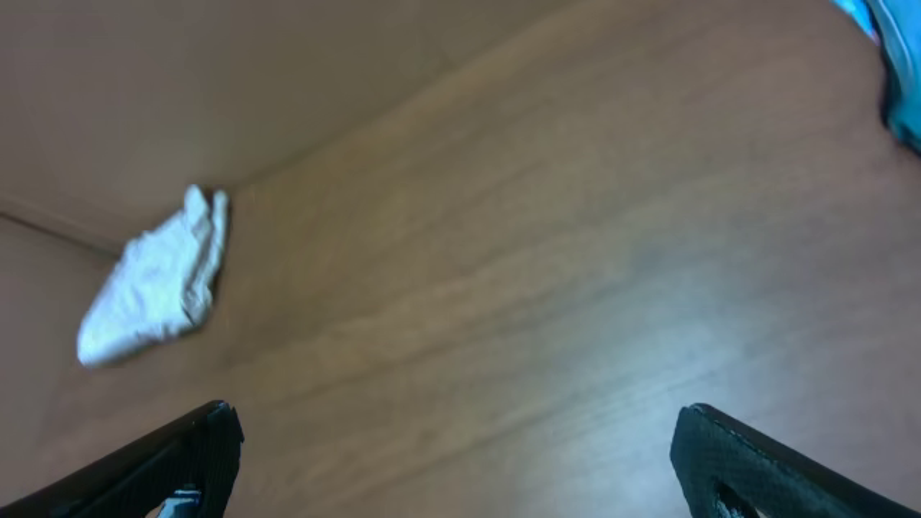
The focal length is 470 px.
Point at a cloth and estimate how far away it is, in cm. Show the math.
Pixel: (151, 304)
Edge pixels: (122, 355), (219, 192)
Span in the image = √((219 - 122)² + (355 - 192)²) = 190 px
Physical span ≈ 32.9 cm
Depth = focal length × physical span / span in the image = 470 × 32.9 / 190 = 81.4 cm
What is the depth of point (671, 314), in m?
0.41
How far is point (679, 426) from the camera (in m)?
0.10
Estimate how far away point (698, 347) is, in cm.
39.3
